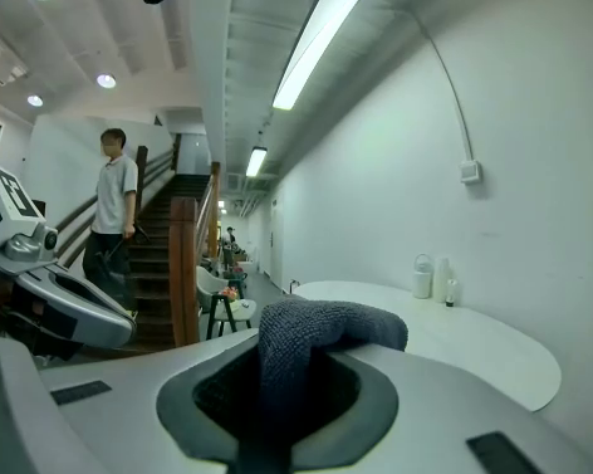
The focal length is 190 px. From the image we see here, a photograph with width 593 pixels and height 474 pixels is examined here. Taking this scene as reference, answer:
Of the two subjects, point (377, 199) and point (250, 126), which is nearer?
point (377, 199)

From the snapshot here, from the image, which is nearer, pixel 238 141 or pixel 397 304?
pixel 397 304

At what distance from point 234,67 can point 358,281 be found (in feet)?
7.210

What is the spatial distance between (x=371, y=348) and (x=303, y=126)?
2927 millimetres

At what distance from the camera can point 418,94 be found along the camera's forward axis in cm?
85.2

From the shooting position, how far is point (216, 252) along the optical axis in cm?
315.3

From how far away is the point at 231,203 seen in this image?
15.192 ft

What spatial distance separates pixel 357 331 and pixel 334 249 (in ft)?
5.800

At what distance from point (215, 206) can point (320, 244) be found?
6.820 feet

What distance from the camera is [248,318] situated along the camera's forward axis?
134.7 cm

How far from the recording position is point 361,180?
143.5 cm

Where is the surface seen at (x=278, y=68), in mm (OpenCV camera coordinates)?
(-147, -1588, 1439)

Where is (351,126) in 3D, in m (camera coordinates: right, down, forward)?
(0.494, -0.978, 1.526)

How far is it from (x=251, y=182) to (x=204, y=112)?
279.2 cm

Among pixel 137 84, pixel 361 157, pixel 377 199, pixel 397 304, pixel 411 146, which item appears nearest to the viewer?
pixel 397 304

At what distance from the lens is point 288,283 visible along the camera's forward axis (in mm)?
3215

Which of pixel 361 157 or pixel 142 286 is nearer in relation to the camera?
pixel 361 157

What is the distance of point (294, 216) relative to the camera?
2.985 metres

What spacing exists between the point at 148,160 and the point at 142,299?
3.183 meters

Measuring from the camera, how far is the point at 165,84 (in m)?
2.220

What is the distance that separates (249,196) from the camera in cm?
463.4

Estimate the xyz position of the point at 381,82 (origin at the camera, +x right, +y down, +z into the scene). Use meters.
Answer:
(0.639, -1.130, 1.116)

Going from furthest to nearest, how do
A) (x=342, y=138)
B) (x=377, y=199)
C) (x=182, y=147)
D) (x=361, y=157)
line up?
(x=182, y=147) → (x=342, y=138) → (x=361, y=157) → (x=377, y=199)
